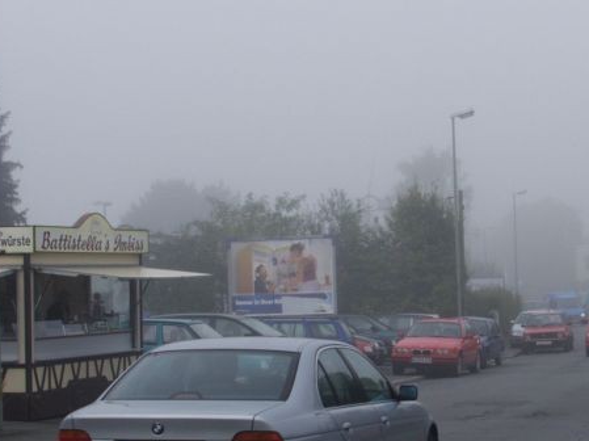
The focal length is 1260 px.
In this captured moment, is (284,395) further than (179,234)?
No

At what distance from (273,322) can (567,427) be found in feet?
57.6

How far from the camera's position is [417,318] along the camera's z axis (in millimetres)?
43599

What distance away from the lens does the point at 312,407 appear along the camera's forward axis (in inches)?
340

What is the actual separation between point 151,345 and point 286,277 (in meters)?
17.4

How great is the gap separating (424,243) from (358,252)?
9.60 feet

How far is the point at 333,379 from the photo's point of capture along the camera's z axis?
9334mm

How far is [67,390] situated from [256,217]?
4448cm

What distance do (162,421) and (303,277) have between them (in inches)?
1347

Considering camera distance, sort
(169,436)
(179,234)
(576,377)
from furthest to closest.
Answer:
(179,234), (576,377), (169,436)

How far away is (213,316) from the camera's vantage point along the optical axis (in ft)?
92.2

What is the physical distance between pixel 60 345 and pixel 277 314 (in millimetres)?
20730

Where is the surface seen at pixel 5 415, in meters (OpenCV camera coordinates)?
(-4.73, 3.19, 20.53)

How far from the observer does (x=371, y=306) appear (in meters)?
53.7

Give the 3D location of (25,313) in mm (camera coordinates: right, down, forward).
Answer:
(-4393, 1513, 20552)

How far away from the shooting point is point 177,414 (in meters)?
8.17

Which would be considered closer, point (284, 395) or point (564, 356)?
point (284, 395)

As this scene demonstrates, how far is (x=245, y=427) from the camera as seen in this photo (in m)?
7.98

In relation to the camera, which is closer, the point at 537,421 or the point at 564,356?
the point at 537,421

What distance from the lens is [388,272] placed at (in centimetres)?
5389

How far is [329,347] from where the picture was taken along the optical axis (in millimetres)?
9696

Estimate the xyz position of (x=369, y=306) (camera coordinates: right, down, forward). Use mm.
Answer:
(3206, 3685, 53681)

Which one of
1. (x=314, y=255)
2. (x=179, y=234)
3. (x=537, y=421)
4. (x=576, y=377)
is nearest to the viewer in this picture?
(x=537, y=421)
